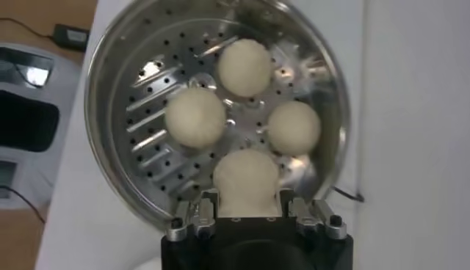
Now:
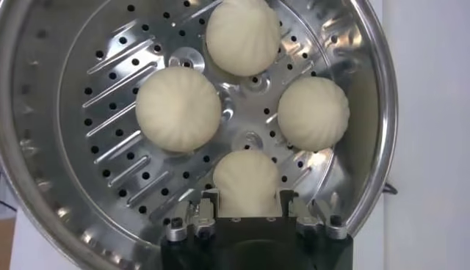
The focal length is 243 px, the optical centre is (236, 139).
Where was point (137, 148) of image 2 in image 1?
[163, 143]
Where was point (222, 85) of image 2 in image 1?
[227, 102]
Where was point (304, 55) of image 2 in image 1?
[290, 84]
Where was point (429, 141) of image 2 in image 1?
[392, 160]
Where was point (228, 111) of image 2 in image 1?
[230, 121]
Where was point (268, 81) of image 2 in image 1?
[261, 101]
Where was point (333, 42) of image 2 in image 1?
[311, 76]
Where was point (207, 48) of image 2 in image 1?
[218, 75]
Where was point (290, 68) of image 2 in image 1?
[279, 93]
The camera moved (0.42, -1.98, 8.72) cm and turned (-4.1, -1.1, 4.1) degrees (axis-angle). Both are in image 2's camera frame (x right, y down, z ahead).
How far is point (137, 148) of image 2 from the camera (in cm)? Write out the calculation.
Same point in image 1: (163, 143)
Lens distortion: small
With the camera's turn undone = (163, 143) rotated by (4.1, 1.1, -4.1) degrees = (168, 131)
Disparity in x = 168 - 137 = 31 px
Pixels from centre = 168 - 236 = -68 px
Depth = (focal length * move right - pixels from centre * move ahead) / disparity = (243 * 0.42 - (-68) * 8.72) / 31 = (102.06 - (-592.96)) / 31 = 695.02 / 31 = 22.4 cm
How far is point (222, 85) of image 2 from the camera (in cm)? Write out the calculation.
Same point in image 1: (227, 102)
Lens distortion: small
With the camera's turn undone = (227, 102) rotated by (4.1, 1.1, -4.1) degrees = (228, 85)
Disparity in x = 228 - 222 = 6 px, too small to triangulate
Estimated depth ≈ 24.2 cm
